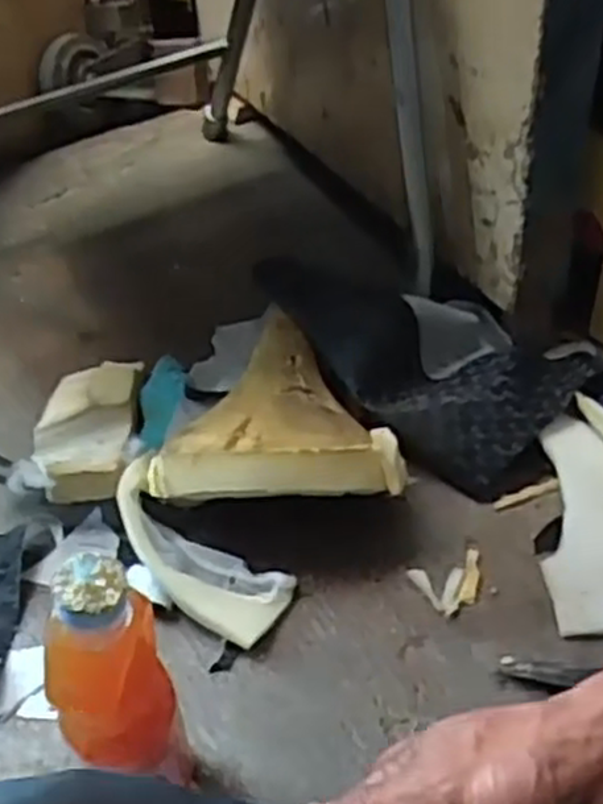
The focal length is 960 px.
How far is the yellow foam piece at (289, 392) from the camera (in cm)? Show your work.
Endpoints: (147, 474), (407, 474)
True size ≈ 19.6 cm
Size in the image = 407 − 147 = 260 px
Depth = focal length × true size ÷ size in the image = 960 × 19.6 ÷ 260 = 72.4 cm
